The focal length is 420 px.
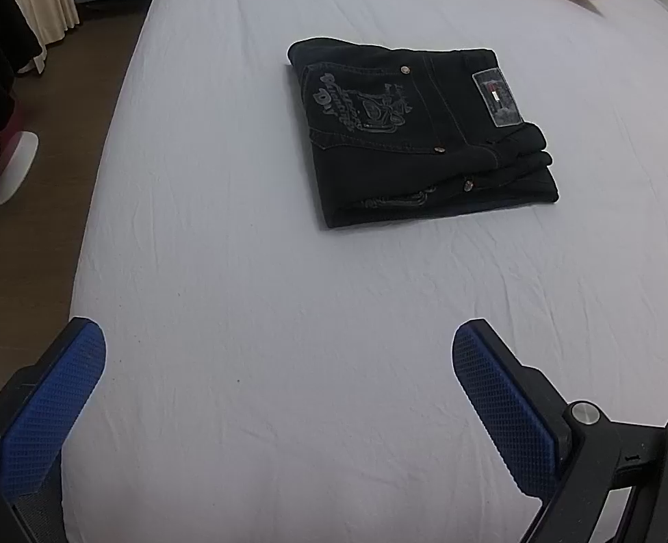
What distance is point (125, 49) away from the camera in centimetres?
120.4

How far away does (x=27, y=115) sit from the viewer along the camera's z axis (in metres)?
1.009

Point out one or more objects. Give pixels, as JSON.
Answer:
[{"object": "black pants", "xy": [421, 133]}, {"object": "bed", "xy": [223, 307]}]

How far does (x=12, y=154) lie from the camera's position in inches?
35.64

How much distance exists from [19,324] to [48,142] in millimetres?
559

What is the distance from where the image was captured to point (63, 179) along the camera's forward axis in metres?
0.925

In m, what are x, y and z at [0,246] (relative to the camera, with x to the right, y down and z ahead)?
(-0.822, -0.030, 0.811)

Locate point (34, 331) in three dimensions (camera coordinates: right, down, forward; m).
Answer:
(-0.642, 0.156, 0.750)

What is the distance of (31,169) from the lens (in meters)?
0.923

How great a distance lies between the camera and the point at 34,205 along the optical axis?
34.53 inches

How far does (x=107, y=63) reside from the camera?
1161 millimetres

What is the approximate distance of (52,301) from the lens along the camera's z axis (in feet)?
2.583
